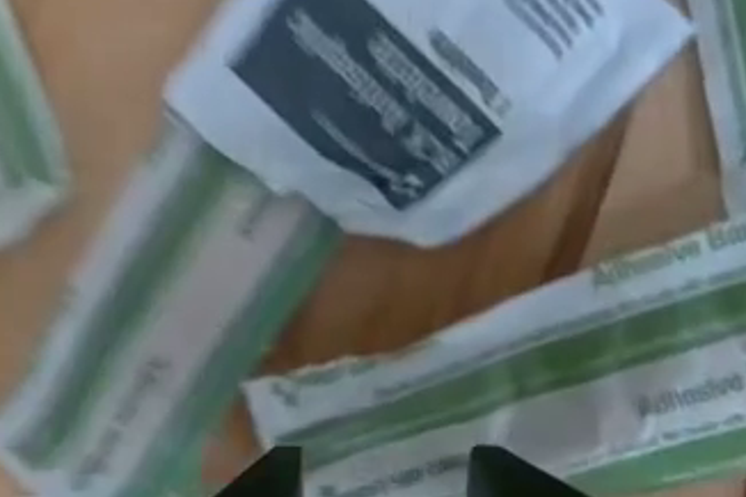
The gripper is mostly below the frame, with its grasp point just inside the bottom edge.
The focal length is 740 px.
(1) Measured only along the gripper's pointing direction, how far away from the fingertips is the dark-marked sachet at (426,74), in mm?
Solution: 18 mm
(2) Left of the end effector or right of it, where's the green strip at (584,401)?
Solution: right
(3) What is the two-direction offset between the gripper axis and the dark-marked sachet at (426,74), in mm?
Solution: right by 4 mm; up by 55 mm
